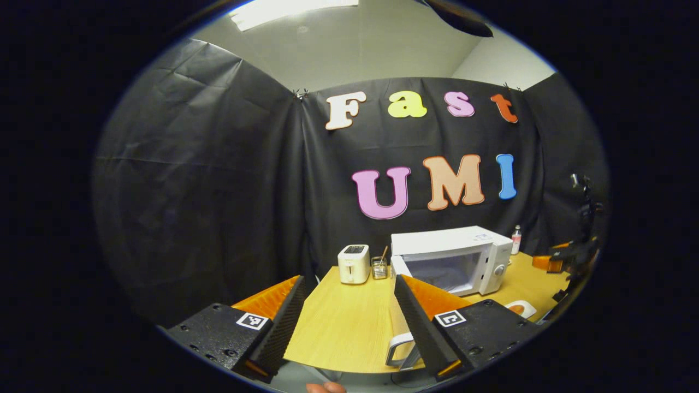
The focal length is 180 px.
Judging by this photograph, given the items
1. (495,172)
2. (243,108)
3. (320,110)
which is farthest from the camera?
(320,110)

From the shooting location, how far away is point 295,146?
0.924m

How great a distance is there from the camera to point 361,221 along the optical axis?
0.899 meters

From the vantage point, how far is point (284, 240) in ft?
2.649

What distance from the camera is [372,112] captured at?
89.8 cm

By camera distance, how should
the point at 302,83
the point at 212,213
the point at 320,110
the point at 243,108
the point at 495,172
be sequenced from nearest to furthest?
the point at 212,213 → the point at 243,108 → the point at 495,172 → the point at 320,110 → the point at 302,83

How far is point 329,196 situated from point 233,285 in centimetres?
68.1

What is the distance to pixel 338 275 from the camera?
2.571 feet

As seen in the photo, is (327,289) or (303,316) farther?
(327,289)

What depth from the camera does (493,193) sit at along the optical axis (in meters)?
0.713

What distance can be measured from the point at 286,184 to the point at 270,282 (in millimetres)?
546

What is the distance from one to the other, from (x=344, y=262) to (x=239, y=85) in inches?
39.64

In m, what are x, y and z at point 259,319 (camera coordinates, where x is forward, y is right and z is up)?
(0.062, -0.047, -0.071)

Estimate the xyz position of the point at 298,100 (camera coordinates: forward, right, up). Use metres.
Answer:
(1.016, -0.351, 0.809)

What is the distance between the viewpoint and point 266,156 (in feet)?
2.373

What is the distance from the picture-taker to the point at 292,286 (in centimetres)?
12.3

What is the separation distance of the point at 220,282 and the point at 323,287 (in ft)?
1.405

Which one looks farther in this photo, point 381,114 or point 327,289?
point 381,114

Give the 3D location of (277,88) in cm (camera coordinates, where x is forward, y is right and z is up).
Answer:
(78.3, -42.6, 77.0)

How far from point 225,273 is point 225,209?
25.2 centimetres

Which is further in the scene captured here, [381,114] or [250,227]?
[381,114]

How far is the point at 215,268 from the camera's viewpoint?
1.321ft

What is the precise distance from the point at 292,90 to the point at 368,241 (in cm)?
130.0
